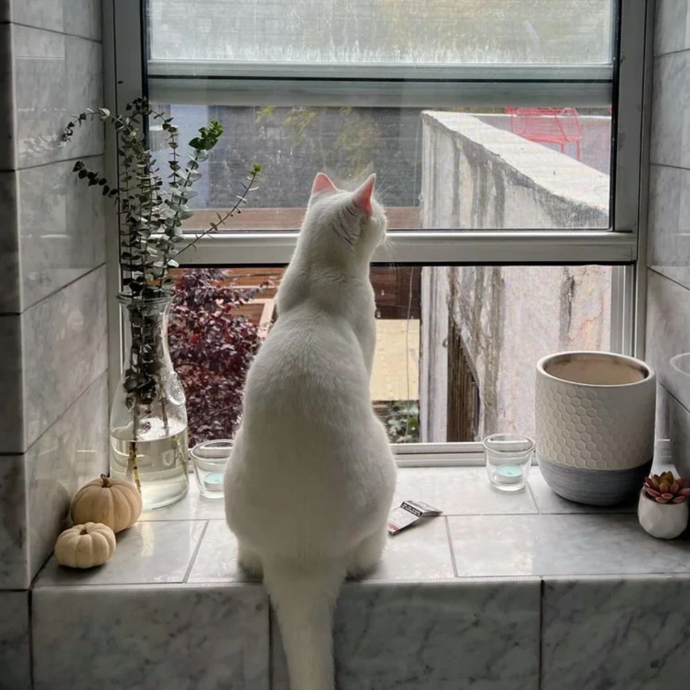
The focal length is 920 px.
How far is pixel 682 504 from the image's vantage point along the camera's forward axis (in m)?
1.50

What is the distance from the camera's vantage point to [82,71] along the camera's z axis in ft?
5.02

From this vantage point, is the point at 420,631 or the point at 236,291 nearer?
the point at 420,631

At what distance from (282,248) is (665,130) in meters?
0.72

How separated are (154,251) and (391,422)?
0.60 metres

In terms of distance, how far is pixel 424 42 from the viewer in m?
1.69

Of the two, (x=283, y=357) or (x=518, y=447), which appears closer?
(x=283, y=357)

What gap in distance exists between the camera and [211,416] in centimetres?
180

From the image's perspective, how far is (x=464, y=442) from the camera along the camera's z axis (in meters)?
1.85

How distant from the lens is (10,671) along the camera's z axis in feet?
4.52

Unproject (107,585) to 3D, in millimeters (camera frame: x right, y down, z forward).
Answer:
(-357, 360, 1381)

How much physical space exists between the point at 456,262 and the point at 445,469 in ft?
1.35

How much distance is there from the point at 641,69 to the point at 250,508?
107 centimetres

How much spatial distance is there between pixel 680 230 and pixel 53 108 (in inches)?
41.1

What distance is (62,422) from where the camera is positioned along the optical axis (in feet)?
4.77

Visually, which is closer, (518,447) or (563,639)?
(563,639)

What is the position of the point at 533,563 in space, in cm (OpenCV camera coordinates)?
(30, 34, 144)

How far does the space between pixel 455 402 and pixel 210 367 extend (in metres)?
0.49

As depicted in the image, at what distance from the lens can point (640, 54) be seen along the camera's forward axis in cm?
169

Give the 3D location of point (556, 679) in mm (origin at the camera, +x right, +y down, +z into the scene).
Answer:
(328, 517, 1423)

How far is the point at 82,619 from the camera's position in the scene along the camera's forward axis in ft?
4.49
